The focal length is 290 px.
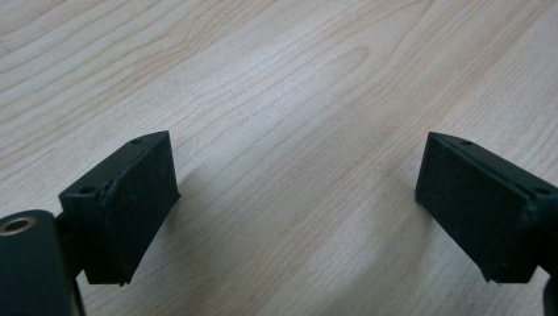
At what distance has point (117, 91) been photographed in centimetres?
11.7

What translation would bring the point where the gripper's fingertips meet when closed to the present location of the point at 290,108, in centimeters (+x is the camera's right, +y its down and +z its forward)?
(0.0, -1.5, 0.7)

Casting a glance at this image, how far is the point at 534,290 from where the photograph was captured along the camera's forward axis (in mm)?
86

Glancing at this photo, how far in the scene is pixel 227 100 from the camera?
11.5 cm

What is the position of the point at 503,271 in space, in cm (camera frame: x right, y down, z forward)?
(4.9, 2.5, 6.2)

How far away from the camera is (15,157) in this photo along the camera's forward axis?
0.105 m

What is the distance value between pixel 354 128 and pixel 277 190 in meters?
0.039

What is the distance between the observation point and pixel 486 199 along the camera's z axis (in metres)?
0.065

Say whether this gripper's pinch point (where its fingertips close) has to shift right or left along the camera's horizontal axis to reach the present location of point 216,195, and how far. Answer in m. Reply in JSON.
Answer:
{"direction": "left", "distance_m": 0.027}

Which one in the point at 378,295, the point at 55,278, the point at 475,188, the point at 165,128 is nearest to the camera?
the point at 55,278

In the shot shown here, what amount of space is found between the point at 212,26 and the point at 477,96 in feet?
0.388

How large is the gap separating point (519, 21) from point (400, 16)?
0.056 meters

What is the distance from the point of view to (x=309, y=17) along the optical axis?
0.435 ft

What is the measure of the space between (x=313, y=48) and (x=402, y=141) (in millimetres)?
55

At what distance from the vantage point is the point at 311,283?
0.091 metres

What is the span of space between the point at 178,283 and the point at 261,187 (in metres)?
0.041

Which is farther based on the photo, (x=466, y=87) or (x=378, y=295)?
(x=466, y=87)

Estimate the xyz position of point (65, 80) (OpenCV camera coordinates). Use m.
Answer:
(-0.089, -0.032, 0.118)

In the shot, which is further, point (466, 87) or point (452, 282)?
point (466, 87)

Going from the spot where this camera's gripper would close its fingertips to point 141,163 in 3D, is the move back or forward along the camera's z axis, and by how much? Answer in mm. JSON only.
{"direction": "back", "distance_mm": 42}

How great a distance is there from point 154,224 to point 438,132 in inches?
4.15

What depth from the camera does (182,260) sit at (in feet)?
0.305

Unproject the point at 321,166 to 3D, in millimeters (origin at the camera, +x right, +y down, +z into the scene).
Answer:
(16, 3, 105)

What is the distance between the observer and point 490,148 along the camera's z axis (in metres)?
0.109

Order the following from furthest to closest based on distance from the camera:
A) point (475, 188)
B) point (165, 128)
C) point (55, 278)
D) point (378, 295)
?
point (165, 128)
point (378, 295)
point (475, 188)
point (55, 278)

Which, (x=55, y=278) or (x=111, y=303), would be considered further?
(x=111, y=303)

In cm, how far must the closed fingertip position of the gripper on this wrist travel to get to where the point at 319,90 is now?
2.8
